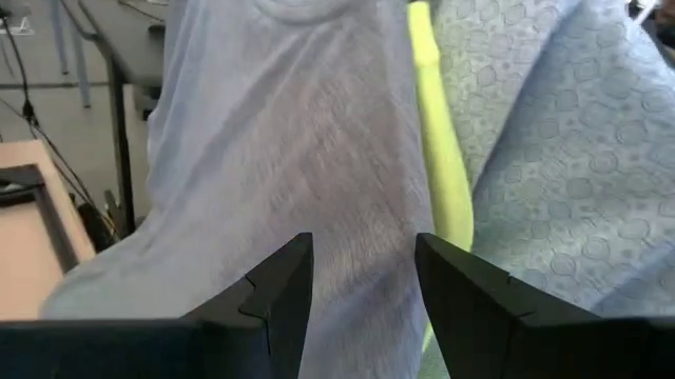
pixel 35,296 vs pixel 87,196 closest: pixel 35,296
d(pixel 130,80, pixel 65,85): 6.9 feet
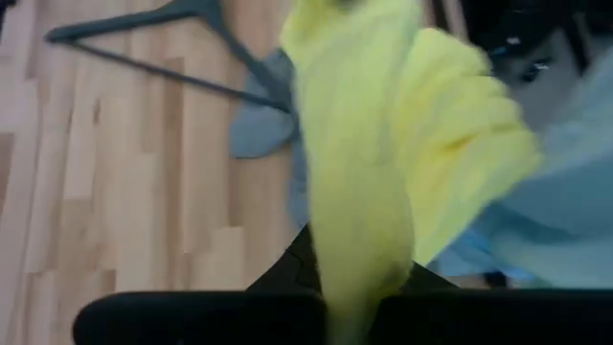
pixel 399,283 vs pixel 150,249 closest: pixel 399,283
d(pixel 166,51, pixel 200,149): 0.6 feet
